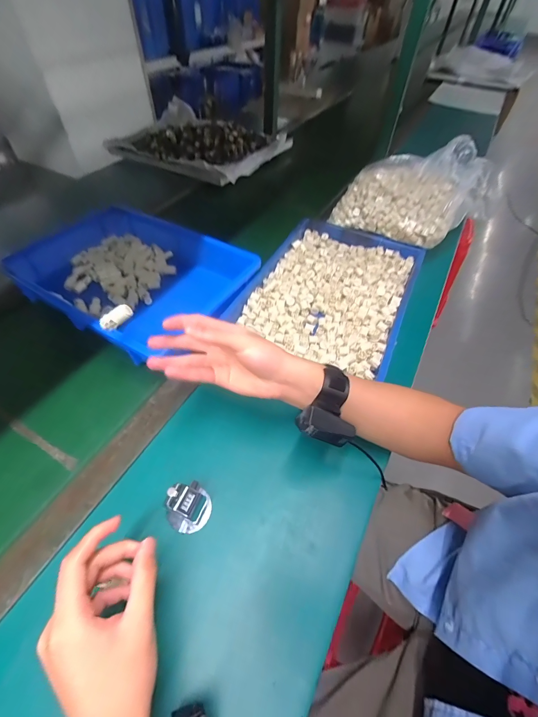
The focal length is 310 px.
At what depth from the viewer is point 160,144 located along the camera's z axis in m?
1.032

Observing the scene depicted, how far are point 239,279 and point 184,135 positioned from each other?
30.66 inches

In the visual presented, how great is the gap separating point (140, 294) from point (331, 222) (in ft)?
1.517

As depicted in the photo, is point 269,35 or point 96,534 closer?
point 96,534

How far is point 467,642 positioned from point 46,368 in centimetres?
75.1

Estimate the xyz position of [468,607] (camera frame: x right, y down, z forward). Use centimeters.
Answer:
(20.3, 25.3, 31.7)

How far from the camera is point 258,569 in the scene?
35.6cm

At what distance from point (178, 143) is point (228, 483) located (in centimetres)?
109.8

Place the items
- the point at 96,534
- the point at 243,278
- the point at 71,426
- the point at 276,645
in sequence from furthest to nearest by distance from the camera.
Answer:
the point at 243,278, the point at 71,426, the point at 276,645, the point at 96,534

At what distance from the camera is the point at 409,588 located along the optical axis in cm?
45.8

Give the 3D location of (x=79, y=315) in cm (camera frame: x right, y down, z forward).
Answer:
(-31.9, -7.3, 52.3)

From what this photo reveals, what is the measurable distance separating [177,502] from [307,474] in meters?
0.172

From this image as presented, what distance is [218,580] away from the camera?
0.346 metres

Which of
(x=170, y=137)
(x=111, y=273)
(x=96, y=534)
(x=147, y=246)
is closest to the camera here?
(x=96, y=534)

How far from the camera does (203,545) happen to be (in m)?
0.366

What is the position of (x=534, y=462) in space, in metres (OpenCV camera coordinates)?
(0.244, 0.096, 0.286)

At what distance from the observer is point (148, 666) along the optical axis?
9.41 inches

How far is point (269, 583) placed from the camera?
34.9 centimetres

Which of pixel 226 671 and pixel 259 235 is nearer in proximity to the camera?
pixel 226 671

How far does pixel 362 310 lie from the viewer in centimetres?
56.1

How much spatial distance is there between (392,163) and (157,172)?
722 mm

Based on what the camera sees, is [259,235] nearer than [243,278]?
No

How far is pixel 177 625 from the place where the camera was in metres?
0.315
